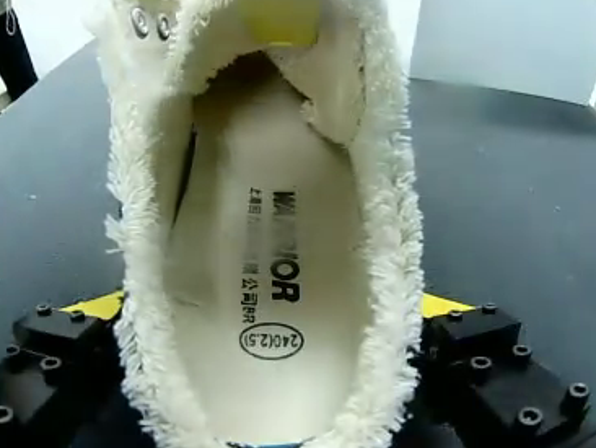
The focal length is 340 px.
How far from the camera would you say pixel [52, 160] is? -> 0.169 metres
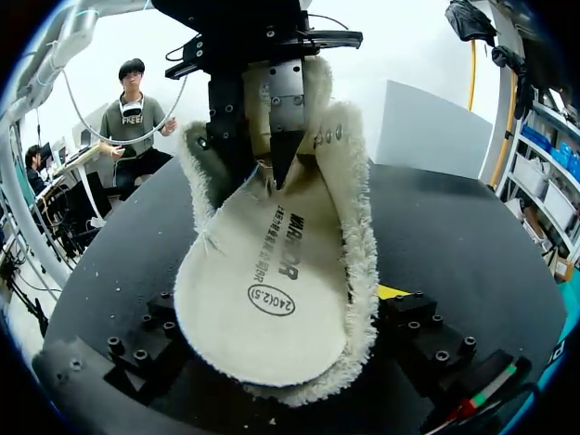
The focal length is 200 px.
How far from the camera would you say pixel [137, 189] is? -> 0.233 metres
